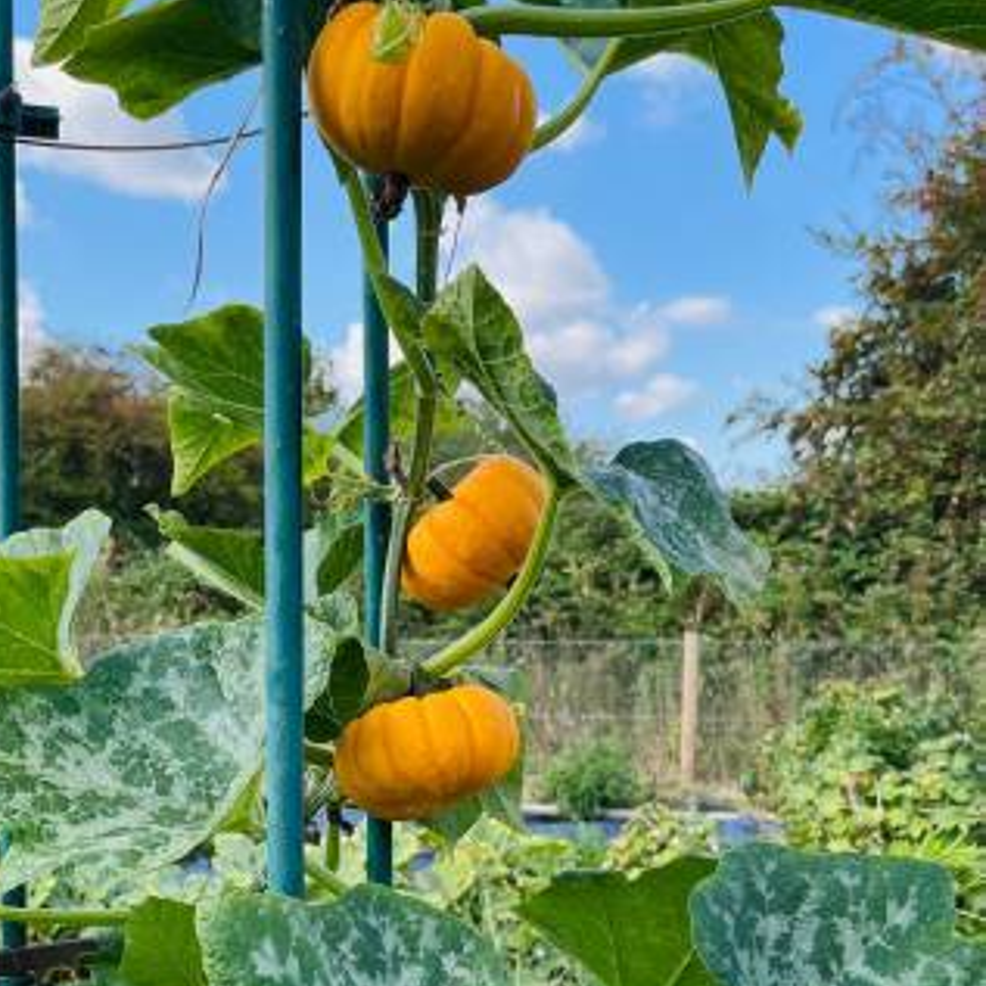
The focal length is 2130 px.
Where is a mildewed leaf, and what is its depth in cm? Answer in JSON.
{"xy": [110, 757], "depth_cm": 105.5}
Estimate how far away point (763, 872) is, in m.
1.05
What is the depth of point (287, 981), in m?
0.89
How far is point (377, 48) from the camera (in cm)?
96.0
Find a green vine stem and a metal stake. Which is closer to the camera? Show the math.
Green vine stem: pixel (424, 418), depth ≈ 109.2 cm
Metal stake: pixel (287, 673), depth ≈ 91.8 cm
Depths: 91.8 < 109.2
Closer: metal stake
